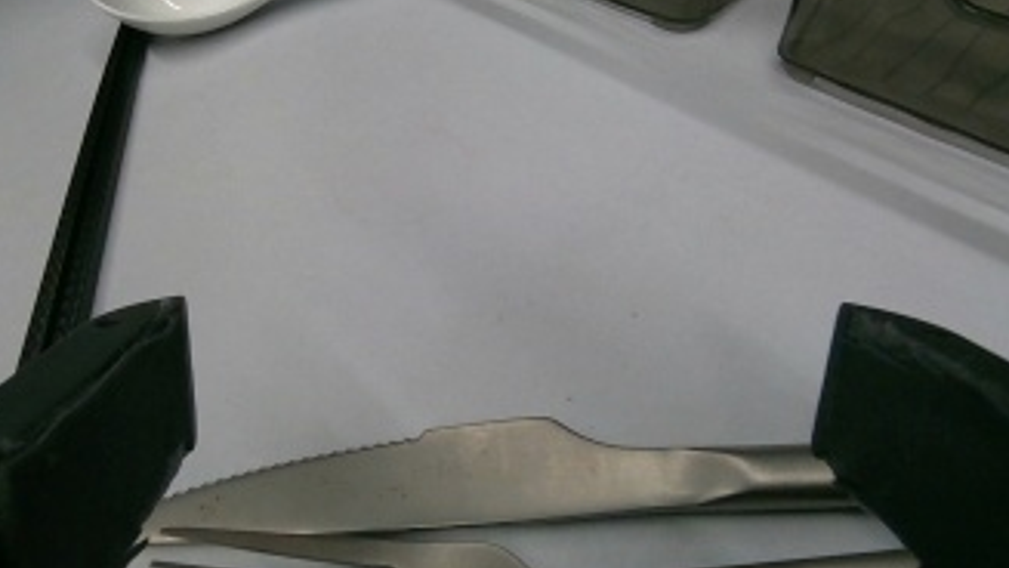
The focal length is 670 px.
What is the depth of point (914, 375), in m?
0.07
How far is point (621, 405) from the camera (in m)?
0.13
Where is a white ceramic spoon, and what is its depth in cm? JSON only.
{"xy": [168, 1], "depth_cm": 24.6}
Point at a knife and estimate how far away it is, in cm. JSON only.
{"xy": [501, 470], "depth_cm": 12.8}
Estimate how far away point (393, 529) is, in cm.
12.4
